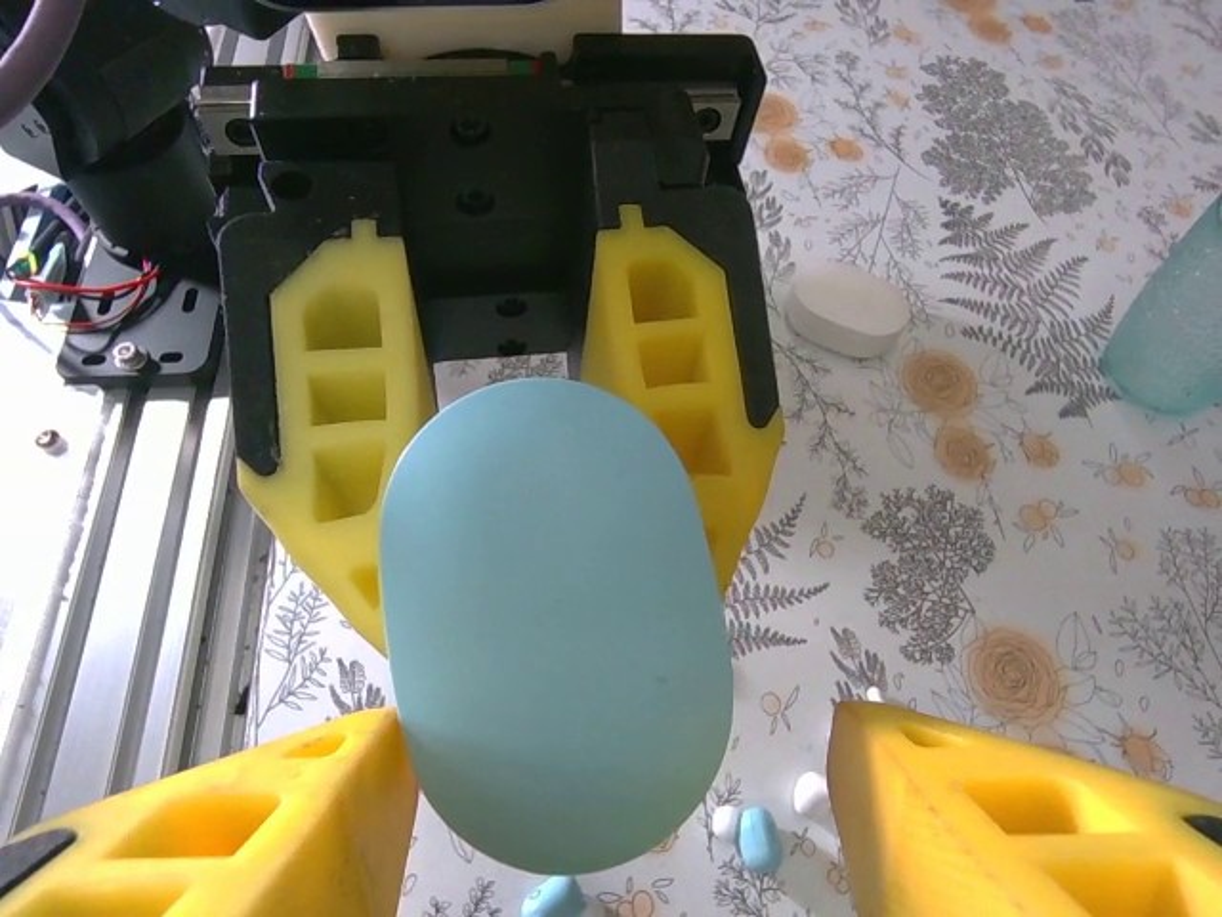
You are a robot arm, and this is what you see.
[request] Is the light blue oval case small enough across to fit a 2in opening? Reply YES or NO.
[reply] YES
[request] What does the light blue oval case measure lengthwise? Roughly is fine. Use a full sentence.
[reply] Taking its longest dimension, the light blue oval case measures about 2in.
